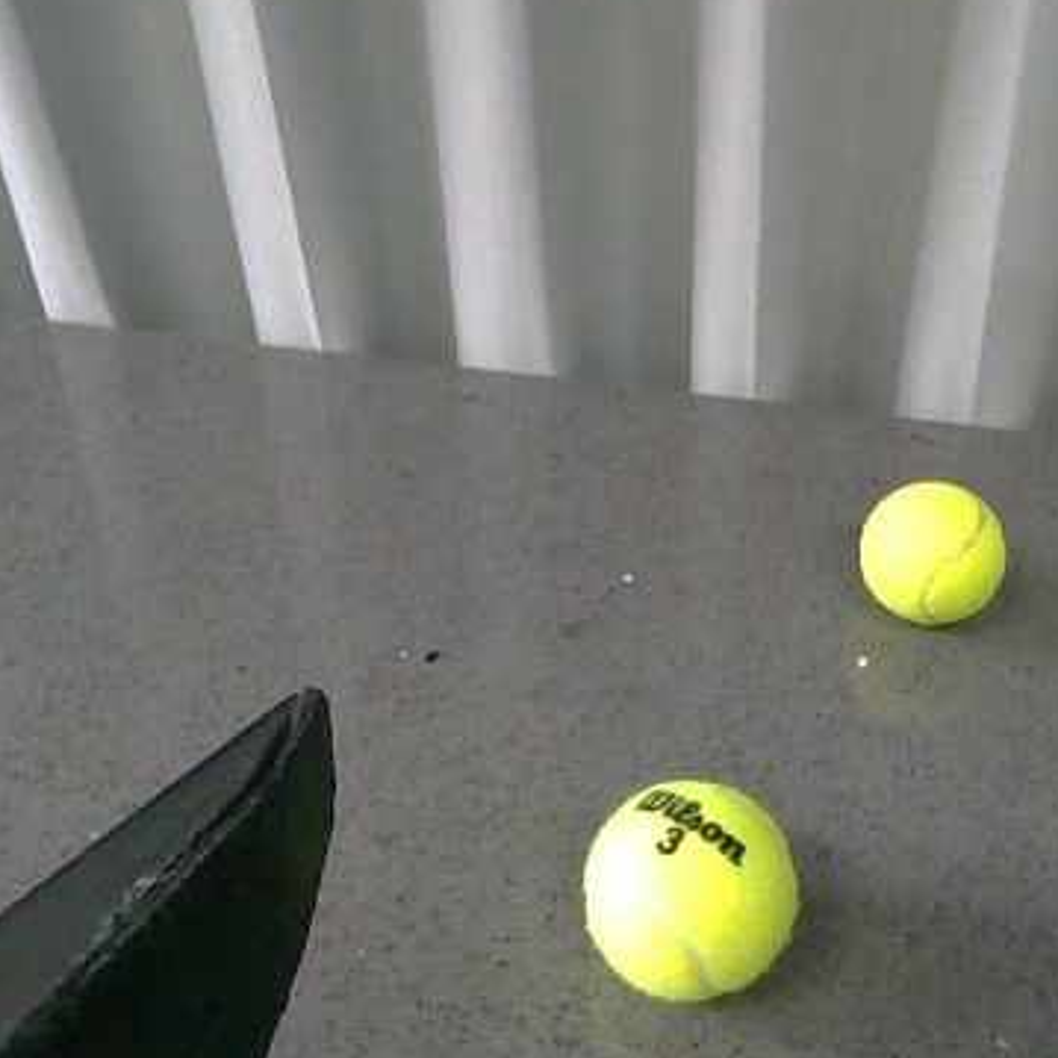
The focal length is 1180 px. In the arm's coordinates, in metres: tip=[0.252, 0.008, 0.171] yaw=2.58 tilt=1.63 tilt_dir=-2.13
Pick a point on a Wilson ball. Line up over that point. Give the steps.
Wilson ball: at (691, 891)
Going straight down, the gripper lands: below the image
Offset right in the image ≈ -0.006 m
Offset up in the image ≈ 0.181 m
Image right, in the arm's axes = (cos(yaw), sin(yaw)) = (cos(2.58), sin(2.58)) = (-0.846, 0.533)
Image up, in the arm's axes = (-sin(yaw), cos(yaw)) = (-0.533, -0.846)
Move = offset right × image right + offset up × image up = -0.006 × (-0.846, 0.533) + 0.181 × (-0.533, -0.846) = (-0.091, -0.156) m
Target = tip + move = (0.252, 0.008) + (-0.091, -0.156) = (0.161, -0.148) m
Distance to move = √((-0.091)² + (-0.156)²) = 0.181 m
Lined up before moving (within 0.02 m)? 0.181 ≥ 0.02, so no
